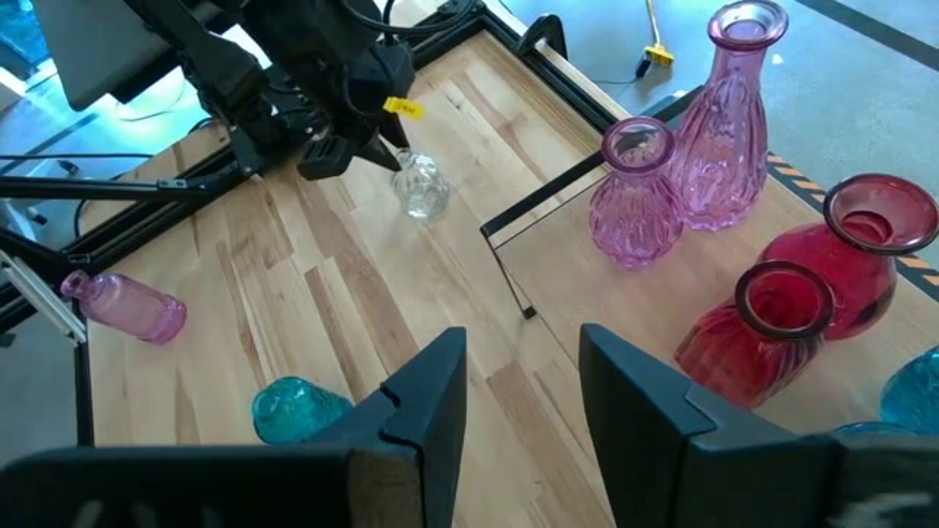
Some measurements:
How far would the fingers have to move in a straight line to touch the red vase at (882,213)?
21.1 centimeters

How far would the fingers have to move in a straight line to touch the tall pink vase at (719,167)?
24.4 centimeters

